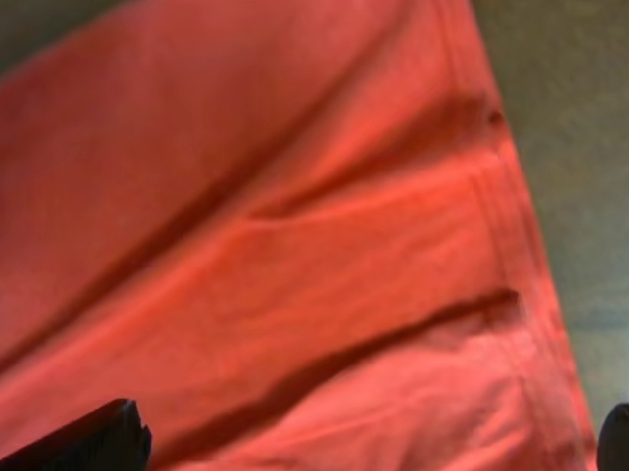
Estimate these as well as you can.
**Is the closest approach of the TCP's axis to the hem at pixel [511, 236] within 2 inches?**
No.

